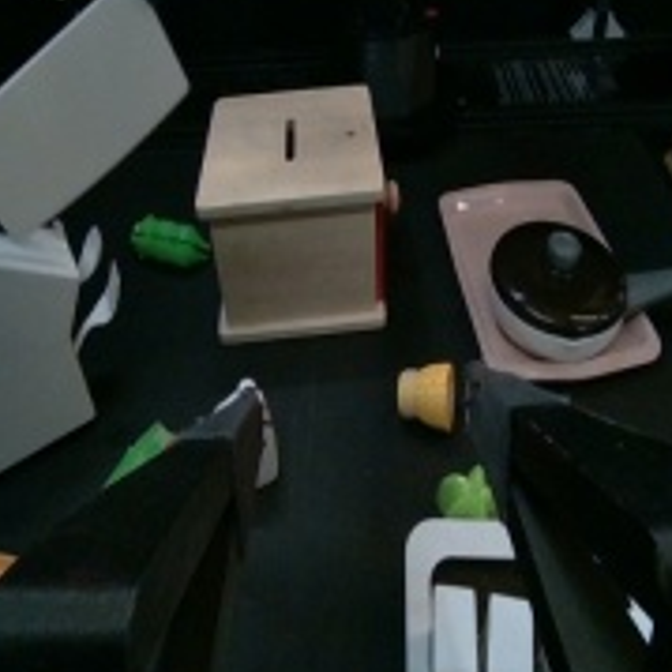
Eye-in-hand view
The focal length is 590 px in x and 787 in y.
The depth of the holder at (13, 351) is 37.2 cm.
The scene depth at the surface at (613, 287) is 40.7 cm.
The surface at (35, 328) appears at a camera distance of 37.4 cm.
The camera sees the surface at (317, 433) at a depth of 41.0 cm.
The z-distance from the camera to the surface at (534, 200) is 53.7 cm.
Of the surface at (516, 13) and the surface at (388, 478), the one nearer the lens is the surface at (388, 478).
